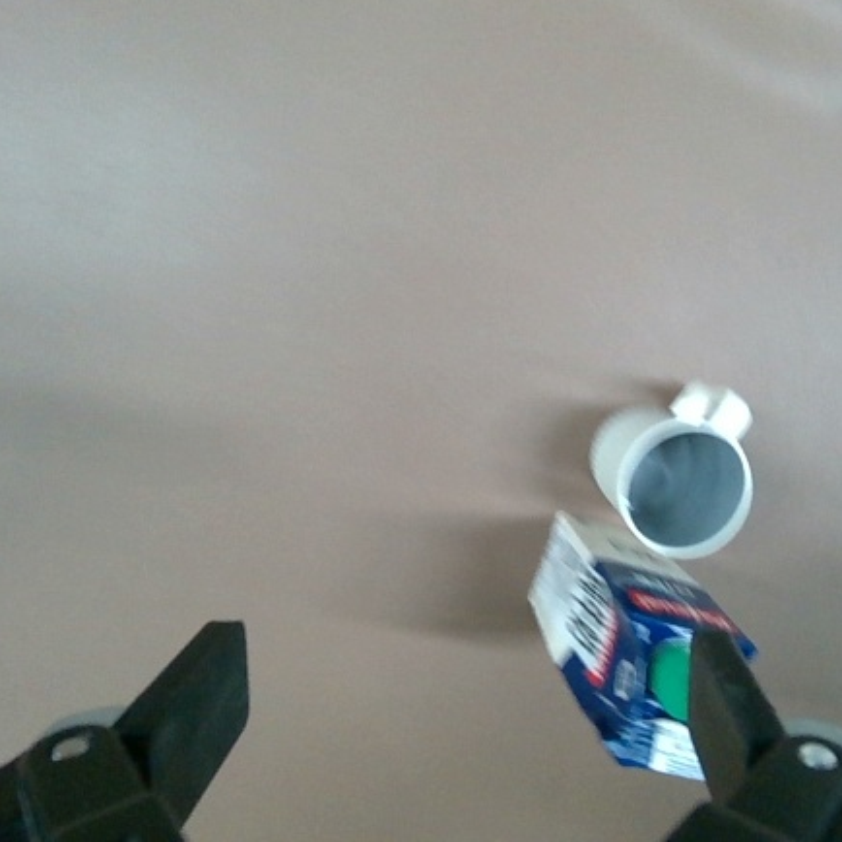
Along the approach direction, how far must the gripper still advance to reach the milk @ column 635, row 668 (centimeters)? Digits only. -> 19.4
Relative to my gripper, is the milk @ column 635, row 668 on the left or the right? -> right
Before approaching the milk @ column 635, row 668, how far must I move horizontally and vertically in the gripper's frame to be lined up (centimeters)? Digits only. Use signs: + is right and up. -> (6.8, -9.4)
